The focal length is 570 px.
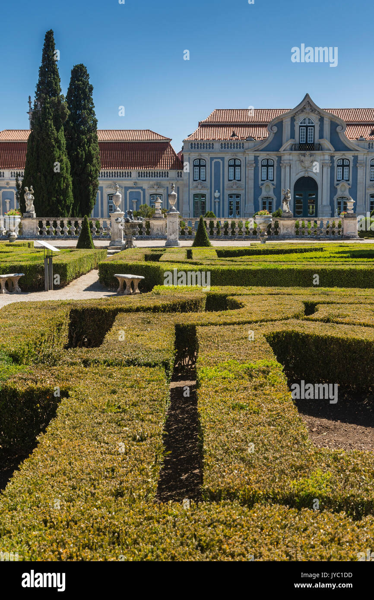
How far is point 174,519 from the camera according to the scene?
2908 millimetres

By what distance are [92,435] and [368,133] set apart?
43.3m

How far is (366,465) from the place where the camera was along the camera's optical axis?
348 centimetres

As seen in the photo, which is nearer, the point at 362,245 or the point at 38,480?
the point at 38,480

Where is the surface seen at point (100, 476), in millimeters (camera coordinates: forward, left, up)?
(3277, 497, -1021)

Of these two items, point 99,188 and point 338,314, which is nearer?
point 338,314

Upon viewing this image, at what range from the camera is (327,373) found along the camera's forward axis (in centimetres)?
652

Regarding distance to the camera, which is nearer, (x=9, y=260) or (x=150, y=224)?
(x=9, y=260)

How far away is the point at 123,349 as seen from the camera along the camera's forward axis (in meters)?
5.65

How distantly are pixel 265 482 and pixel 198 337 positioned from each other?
10.6ft

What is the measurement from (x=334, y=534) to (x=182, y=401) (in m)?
3.73

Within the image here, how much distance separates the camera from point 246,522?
286 centimetres

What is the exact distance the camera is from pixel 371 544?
273 cm

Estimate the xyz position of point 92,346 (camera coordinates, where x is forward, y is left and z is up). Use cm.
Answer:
(812, 136, -67)

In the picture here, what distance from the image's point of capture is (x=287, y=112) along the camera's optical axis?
4088 cm

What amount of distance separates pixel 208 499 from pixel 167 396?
5.17ft

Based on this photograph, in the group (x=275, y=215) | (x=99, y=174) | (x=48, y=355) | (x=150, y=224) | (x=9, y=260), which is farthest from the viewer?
(x=99, y=174)

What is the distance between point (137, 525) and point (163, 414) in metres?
1.36

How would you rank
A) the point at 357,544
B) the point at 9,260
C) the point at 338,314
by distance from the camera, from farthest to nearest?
1. the point at 9,260
2. the point at 338,314
3. the point at 357,544

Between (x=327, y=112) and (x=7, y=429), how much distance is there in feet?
134

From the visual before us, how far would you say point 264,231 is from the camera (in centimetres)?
2744

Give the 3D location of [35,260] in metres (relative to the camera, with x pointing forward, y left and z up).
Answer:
(14.92, 3.98, 1.03)

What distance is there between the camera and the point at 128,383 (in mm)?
4758
